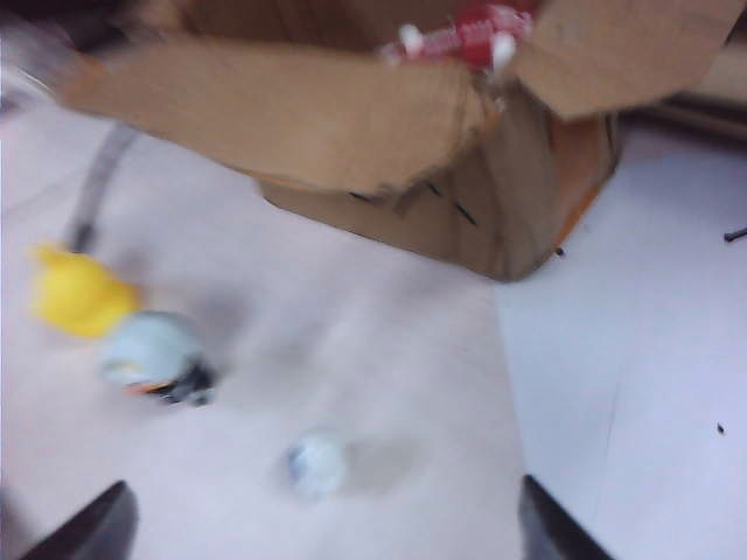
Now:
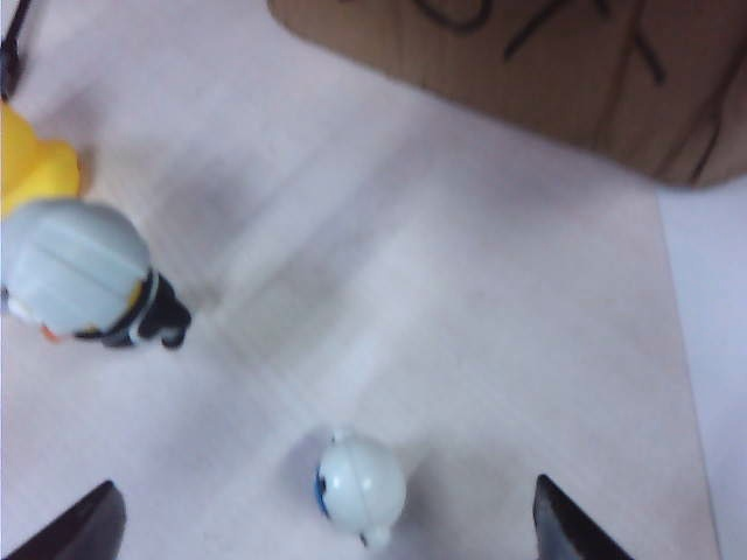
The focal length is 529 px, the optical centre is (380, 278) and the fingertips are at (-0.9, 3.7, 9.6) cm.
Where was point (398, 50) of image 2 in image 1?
[340, 215]
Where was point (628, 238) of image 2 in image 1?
[476, 311]
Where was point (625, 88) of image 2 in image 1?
[460, 230]
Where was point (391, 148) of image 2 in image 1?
[337, 271]
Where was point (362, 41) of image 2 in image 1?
[318, 210]
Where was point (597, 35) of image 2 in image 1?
[439, 205]
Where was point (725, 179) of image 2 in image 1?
[527, 274]
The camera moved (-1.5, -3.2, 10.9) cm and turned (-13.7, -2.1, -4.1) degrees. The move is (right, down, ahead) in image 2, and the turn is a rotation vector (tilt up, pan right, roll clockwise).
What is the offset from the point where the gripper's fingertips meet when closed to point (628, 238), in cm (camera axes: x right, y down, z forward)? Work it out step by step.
Match in image 1: (476, 311)
Lens distortion: small
With the camera's turn undone = (476, 311) rotated by (13.7, 2.1, 4.1) degrees = (499, 191)
Disparity in x = 499 - 628 = -129 px
Pixels from centre = 499 - 380 = 119 px
Depth = (focal length * move right - pixels from centre * move ahead) / disparity = (529 * (-1.5) - 119 * 10.9) / (-129) = (-793.5 - 1297.1) / (-129) = -2090.6 / (-129) = 16.2 cm
Right of the camera = (x - centre x) * depth / focal length = (628 - 380) * 16.2 / 529 = 7.6 cm
Down from the camera = (y - centre y) * depth / focal length = (238 - 278) * 16.2 / 529 = -1.2 cm
From the fingertips = (right, down, depth) - fingertips = (7.6, -1.2, 16.2) - (-0.9, 3.7, 9.6) = (8.5, -4.9, 6.6) cm
Would closing now pinch that exact spot? no
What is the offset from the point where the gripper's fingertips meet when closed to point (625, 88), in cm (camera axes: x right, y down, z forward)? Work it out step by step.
Match in image 1: (460, 230)
Lens distortion: small
With the camera's turn undone = (460, 230) rotated by (13.7, 2.1, 4.1) degrees = (493, 103)
Disparity in x = 493 - 625 = -132 px
Pixels from centre = 493 - 380 = 113 px
Depth = (focal length * move right - pixels from centre * move ahead) / disparity = (529 * (-1.5) - 113 * 10.9) / (-132) = (-793.5 - 1231.7) / (-132) = -2025.2 / (-132) = 15.3 cm
Right of the camera = (x - centre x) * depth / focal length = (625 - 380) * 15.3 / 529 = 7.1 cm
Down from the camera = (y - centre y) * depth / focal length = (88 - 278) * 15.3 / 529 = -5.5 cm
From the fingertips = (right, down, depth) - fingertips = (7.1, -5.5, 15.3) - (-0.9, 3.7, 9.6) = (8.0, -9.2, 5.7) cm
Would closing now pinch that exact spot? no
